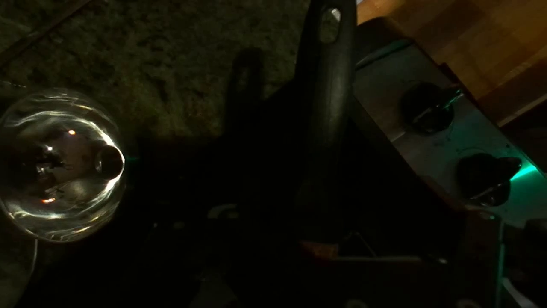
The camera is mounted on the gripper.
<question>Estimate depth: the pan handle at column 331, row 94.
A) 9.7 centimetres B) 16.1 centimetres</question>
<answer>B</answer>
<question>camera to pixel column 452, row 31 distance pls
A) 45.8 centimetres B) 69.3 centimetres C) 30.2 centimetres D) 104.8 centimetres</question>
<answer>D</answer>
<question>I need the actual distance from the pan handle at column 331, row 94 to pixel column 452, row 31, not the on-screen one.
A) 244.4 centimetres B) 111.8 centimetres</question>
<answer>B</answer>
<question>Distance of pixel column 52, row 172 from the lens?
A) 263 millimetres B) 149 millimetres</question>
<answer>A</answer>
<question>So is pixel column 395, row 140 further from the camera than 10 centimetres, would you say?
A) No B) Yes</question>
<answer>B</answer>
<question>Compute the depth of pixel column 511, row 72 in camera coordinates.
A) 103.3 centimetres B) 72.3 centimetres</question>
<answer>A</answer>
